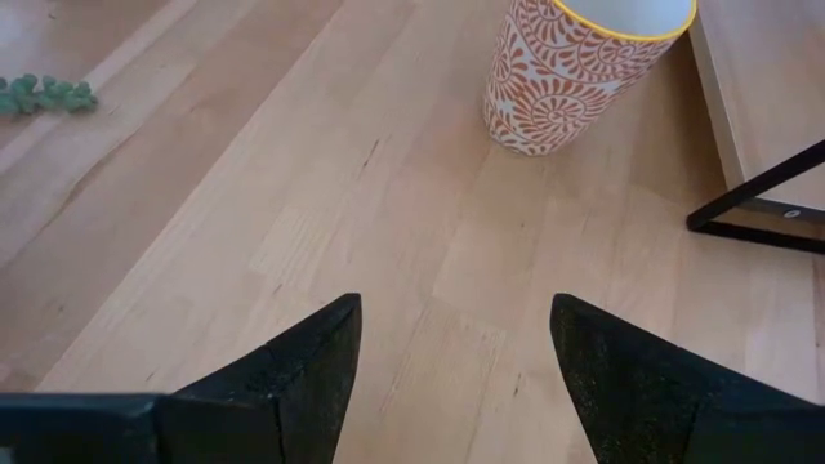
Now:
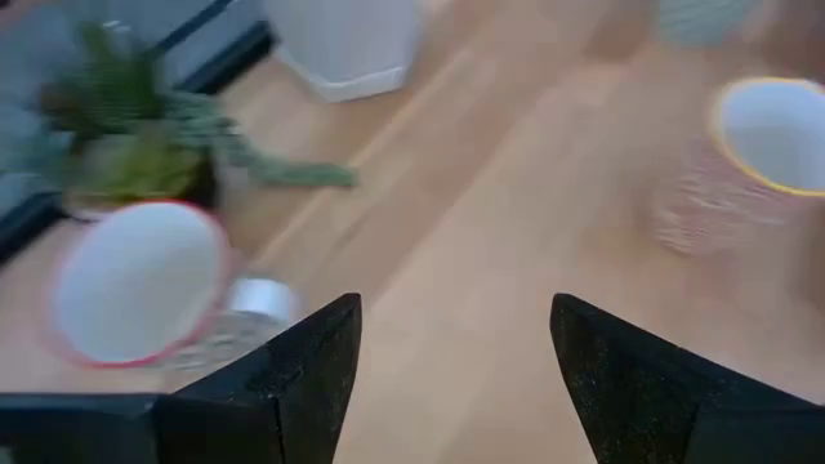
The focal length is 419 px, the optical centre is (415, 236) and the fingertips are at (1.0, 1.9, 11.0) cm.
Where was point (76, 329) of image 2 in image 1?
out of view
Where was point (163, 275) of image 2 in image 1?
out of view
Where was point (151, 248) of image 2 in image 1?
out of view
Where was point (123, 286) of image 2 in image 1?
out of view
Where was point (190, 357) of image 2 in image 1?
out of view
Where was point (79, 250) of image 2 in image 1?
out of view
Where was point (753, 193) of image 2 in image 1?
[582, 48]
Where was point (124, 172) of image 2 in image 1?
out of view
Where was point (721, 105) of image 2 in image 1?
out of view
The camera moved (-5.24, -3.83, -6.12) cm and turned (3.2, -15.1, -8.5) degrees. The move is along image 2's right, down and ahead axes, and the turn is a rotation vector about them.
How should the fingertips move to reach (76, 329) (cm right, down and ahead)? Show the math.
In image 1: out of view, so can't triangulate
Estimated depth ≈ 17.6 cm
Right of the camera ≈ -14.4 cm
Down from the camera ≈ 4.0 cm
Offset = (right, down, depth) - fingertips = (-14.4, 4.0, 17.6) - (1.0, 1.9, 11.0) = (-15.4, 2.1, 6.6) cm
Between the fingers? no
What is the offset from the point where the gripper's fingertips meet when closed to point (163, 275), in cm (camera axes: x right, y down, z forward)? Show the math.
In image 1: out of view, so can't triangulate
Estimated depth ≈ 18.9 cm
Right of the camera = (x - centre x) * depth / focal length = (163 - 415) * 18.9 / 419 = -11.4 cm
Down from the camera = (y - centre y) * depth / focal length = (275 - 236) * 18.9 / 419 = 1.8 cm
Offset = (right, down, depth) - fingertips = (-11.4, 1.8, 18.9) - (1.0, 1.9, 11.0) = (-12.4, -0.1, 7.9) cm
Between the fingers? no
